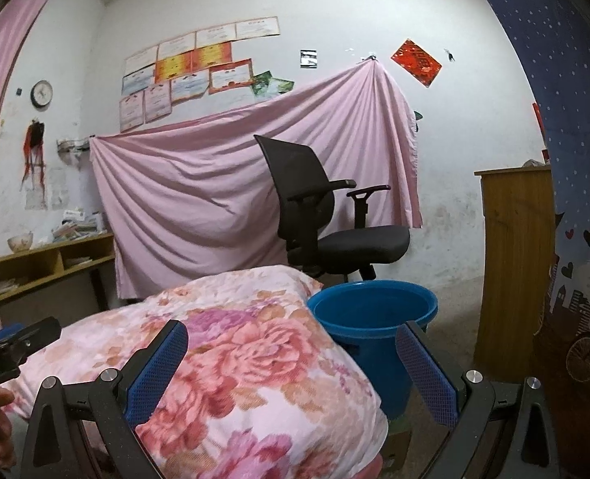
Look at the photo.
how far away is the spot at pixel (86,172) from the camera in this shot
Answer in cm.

123.5

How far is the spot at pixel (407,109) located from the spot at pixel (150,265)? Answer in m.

1.681

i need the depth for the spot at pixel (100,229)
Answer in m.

1.192

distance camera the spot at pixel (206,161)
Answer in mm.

1238

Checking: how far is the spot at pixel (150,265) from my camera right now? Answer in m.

1.236

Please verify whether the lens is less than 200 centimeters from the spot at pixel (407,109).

Yes.

